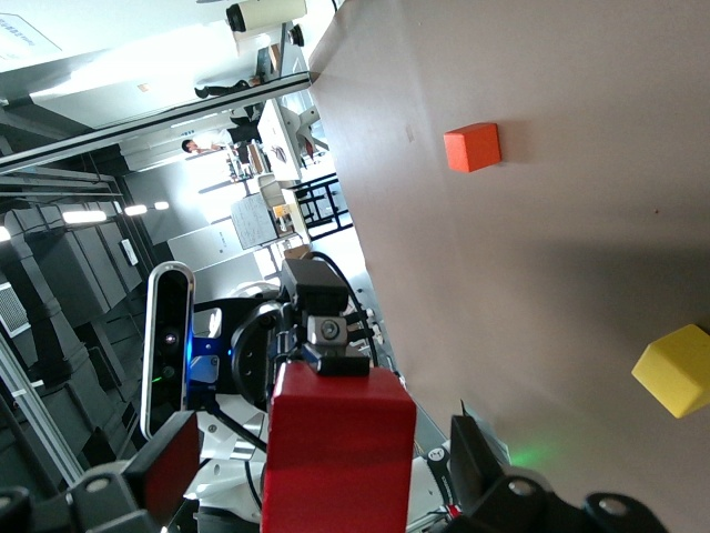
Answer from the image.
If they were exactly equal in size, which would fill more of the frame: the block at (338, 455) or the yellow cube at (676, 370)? The block
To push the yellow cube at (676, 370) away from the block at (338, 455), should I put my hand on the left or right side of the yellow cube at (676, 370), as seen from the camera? Left
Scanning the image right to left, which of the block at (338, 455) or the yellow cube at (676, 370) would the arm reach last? The block
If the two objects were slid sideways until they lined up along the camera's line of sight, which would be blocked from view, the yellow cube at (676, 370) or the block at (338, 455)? The yellow cube
